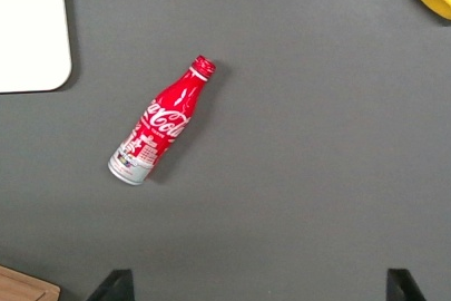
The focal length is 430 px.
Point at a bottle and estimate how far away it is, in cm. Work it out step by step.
Location: (164, 118)
Opposite edges: (119, 178), (208, 61)
Apparent size = √((208 − 119)² + (178 − 61)²) = 147 px
Physical size ≈ 19.1 cm
Depth = focal length × physical size ÷ apparent size = 430 × 19.1 ÷ 147 = 55.9 cm
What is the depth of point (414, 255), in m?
0.606
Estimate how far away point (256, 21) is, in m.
0.565
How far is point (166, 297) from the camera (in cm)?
61.2
